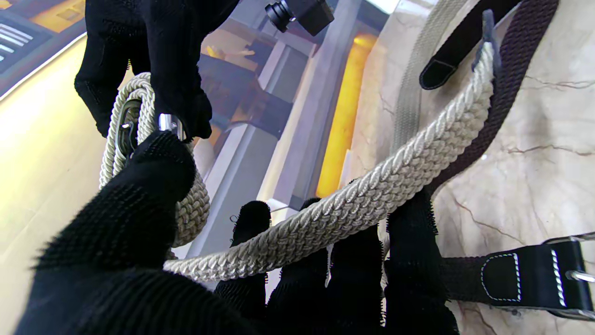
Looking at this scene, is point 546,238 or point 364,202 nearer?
point 364,202

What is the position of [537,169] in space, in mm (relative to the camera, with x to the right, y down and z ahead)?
(164, -5, 167)

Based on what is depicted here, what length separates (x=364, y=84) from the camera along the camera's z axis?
2.338ft

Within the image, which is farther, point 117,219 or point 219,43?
point 219,43

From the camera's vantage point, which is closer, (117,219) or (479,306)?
(117,219)

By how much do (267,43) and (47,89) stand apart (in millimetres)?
490

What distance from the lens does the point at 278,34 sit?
0.729 metres

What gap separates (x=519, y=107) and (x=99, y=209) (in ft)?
0.882

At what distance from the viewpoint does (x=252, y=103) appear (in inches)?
23.14

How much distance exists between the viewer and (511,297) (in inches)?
5.83

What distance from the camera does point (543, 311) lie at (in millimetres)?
138

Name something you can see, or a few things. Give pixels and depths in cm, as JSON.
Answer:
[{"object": "dark belt", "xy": [511, 279], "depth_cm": 15.1}]

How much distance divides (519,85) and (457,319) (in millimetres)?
188

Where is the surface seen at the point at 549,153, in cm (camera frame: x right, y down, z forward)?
(16.8, -1.5, 16.3)

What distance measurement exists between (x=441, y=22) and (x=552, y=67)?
0.626 ft

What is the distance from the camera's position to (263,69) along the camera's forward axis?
25.43 inches

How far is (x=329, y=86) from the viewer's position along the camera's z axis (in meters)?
0.705

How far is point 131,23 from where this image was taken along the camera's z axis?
14.8cm
